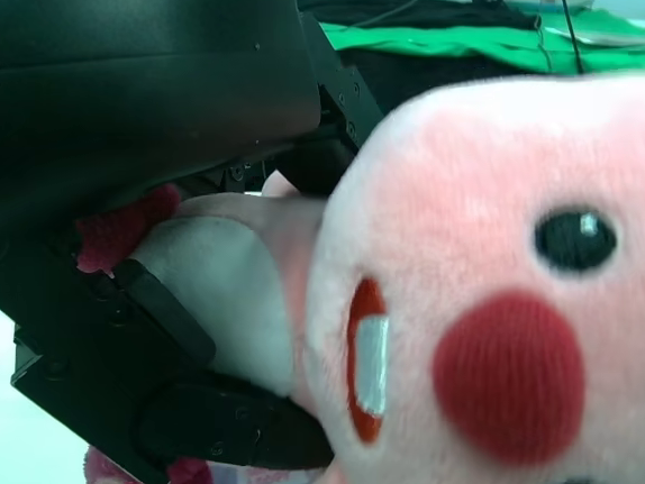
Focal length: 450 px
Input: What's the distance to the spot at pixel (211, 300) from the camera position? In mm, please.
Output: 88 mm
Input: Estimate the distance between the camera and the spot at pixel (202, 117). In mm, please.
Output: 68 mm
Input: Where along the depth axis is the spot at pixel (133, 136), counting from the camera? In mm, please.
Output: 62 mm
